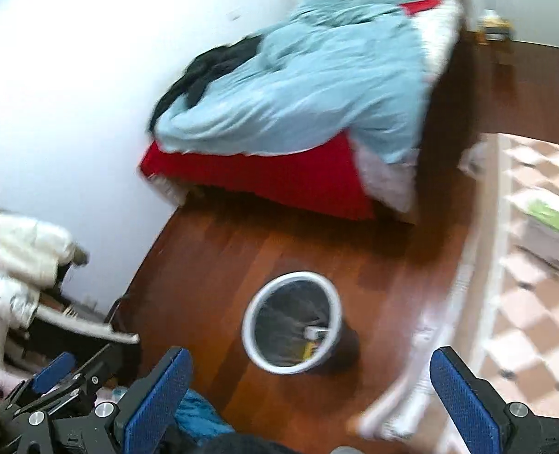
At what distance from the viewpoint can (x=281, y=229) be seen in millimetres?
1237

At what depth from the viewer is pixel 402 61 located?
0.60 metres

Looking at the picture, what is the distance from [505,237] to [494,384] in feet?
0.68

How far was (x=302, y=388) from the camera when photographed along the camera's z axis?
2.484 ft

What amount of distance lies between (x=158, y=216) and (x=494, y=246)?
72.06 inches

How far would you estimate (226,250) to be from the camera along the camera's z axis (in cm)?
136.2

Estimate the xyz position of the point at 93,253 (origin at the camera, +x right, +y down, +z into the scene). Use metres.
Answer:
(-1.148, 0.115, 1.466)

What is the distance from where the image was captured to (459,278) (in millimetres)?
329

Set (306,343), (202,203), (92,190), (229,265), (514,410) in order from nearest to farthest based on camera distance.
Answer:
(514,410) < (306,343) < (229,265) < (92,190) < (202,203)

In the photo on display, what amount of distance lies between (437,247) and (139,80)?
186.6 cm

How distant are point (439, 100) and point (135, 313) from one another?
6.953 ft

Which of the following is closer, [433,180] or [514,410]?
[514,410]

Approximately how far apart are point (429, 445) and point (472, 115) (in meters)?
1.39

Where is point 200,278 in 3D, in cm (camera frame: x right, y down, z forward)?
(-39.2, 24.3, 134.2)

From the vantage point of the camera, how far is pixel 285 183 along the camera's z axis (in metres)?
0.99

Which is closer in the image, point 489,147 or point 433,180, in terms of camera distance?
point 489,147

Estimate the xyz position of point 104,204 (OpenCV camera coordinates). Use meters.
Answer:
(-1.064, -0.173, 1.490)

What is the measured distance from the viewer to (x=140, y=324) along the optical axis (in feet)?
4.67

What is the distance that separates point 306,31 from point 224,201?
3.395 ft

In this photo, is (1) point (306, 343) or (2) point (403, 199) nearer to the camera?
(2) point (403, 199)

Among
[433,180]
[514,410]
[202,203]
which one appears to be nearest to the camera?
[514,410]

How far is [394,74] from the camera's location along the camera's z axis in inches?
22.11

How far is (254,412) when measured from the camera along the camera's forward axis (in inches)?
30.75
